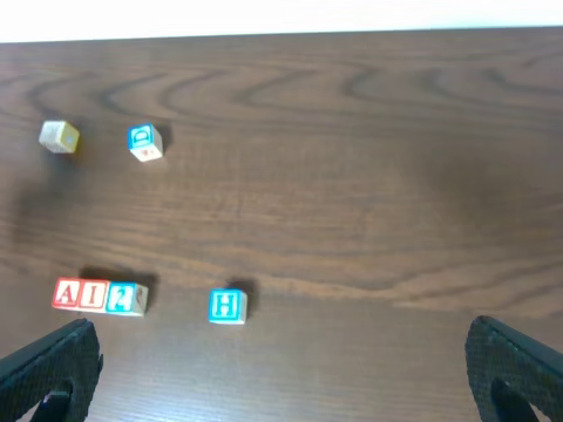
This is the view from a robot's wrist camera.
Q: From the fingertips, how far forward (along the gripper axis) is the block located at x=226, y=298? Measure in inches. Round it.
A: 9 in
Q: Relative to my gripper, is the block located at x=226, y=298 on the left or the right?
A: left
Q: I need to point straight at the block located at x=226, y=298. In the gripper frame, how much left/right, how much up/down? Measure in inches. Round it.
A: left 2 in / down 6 in
